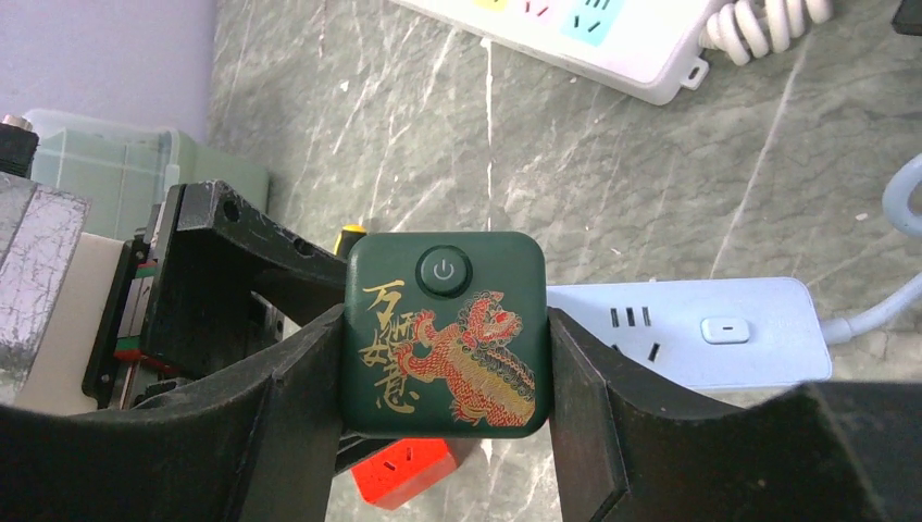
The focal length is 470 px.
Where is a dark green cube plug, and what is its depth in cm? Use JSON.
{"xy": [446, 343], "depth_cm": 12.6}
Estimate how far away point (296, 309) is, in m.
0.20
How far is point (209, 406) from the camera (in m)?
0.07
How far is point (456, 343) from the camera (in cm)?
12.6
